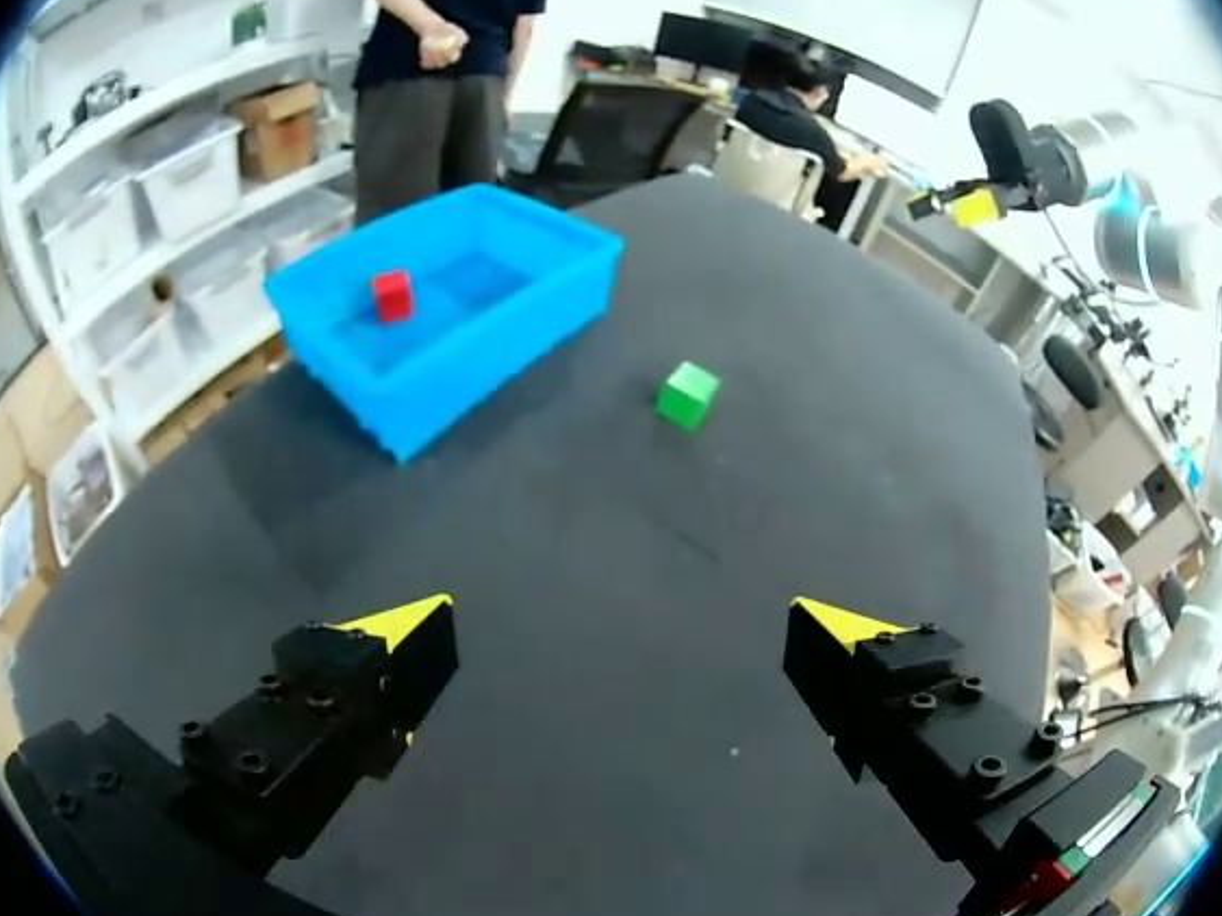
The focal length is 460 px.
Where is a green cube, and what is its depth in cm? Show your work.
Location: (691, 391)
Edge pixels: (674, 421), (700, 370)
Span in pixels = sqrt((700 - 674)**2 + (421 - 370)**2) = 57 px
True span ~ 3.9 cm
Distance = focal length * true span / span in pixels = 460 * 3.9 / 57 = 31.5 cm
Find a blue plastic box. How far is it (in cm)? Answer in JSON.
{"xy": [511, 274], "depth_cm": 39.6}
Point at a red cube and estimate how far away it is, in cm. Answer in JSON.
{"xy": [391, 285], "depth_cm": 31.1}
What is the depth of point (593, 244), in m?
0.34
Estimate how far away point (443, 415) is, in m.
0.27
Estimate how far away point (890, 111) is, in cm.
187.4
